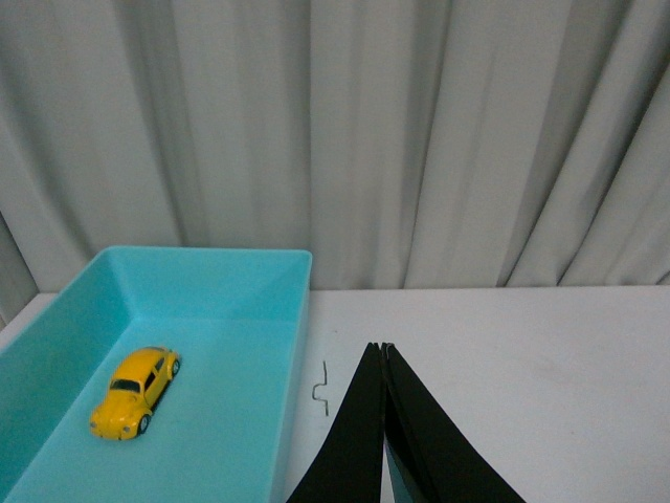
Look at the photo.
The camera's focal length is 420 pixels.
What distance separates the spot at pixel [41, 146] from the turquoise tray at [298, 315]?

0.346 m

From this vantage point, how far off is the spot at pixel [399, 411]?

0.076 m

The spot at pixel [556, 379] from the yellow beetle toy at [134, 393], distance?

0.440 m

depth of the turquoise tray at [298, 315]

0.377 m

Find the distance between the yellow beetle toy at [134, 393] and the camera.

0.384 m

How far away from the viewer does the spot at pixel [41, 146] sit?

0.453 m

